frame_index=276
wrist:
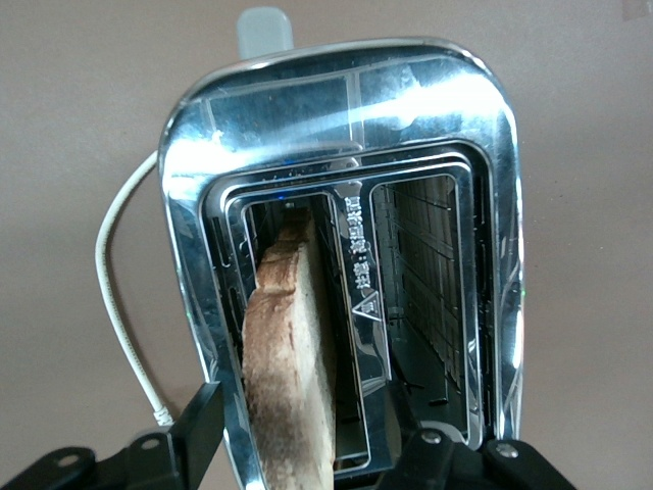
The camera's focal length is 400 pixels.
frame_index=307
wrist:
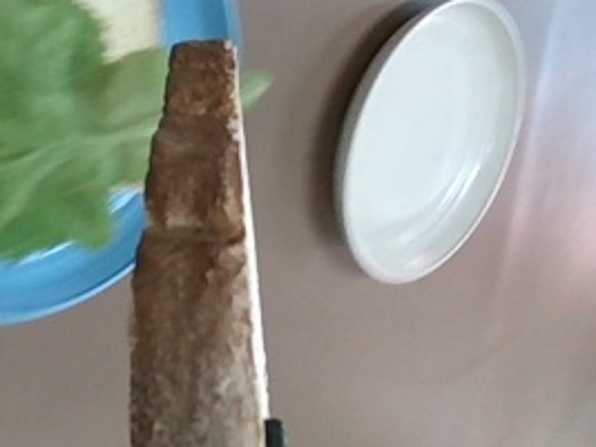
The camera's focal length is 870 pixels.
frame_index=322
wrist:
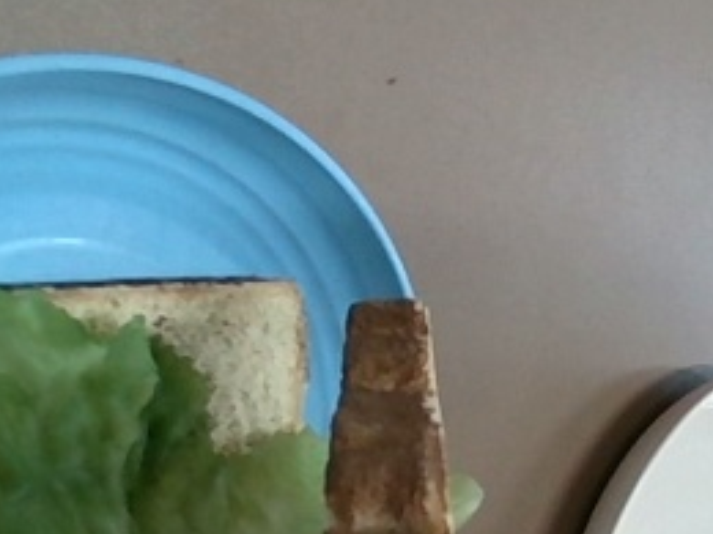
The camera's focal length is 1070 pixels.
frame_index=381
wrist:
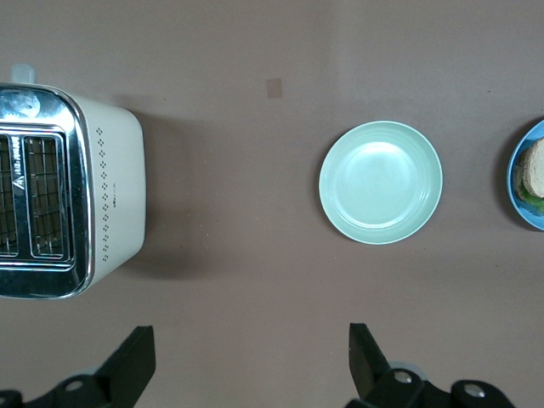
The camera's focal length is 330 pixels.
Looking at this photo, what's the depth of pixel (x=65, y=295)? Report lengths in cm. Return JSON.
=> {"answer_cm": 39.0}
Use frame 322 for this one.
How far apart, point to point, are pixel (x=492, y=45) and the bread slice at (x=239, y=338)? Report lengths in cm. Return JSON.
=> {"answer_cm": 13.2}
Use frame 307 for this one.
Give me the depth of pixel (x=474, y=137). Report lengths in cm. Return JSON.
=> {"answer_cm": 66.0}
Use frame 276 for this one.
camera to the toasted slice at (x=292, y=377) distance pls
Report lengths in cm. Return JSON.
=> {"answer_cm": 13.1}
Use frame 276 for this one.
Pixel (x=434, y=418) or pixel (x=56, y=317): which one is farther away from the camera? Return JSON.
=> {"answer": "pixel (x=56, y=317)"}
